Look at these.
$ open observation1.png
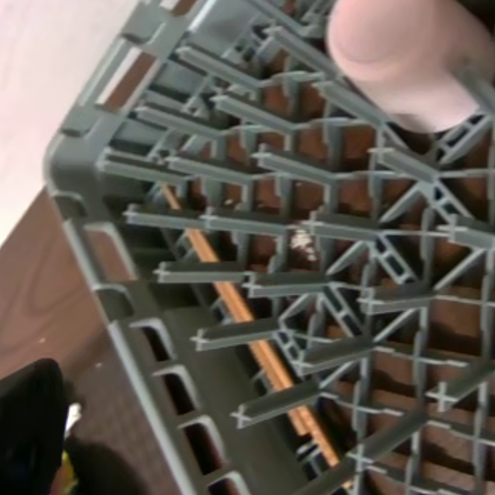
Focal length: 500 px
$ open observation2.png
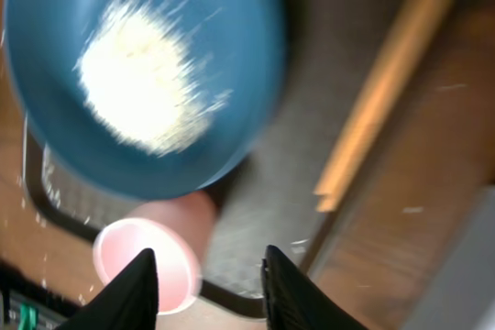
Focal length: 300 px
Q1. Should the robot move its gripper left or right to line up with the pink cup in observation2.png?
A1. left

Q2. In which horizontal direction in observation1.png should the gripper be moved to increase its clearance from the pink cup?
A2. left

